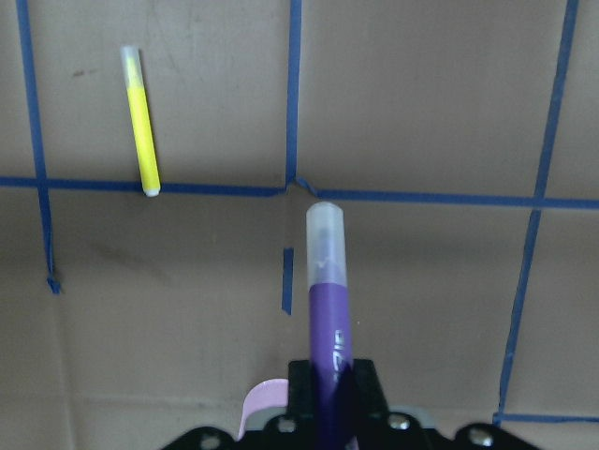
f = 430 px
The purple pen at (328, 320) has a depth from the camera of 156 mm.
The camera is separated from the point at (504, 166) by 408 mm.
From the lens, the point at (71, 353) is about 462 mm away.
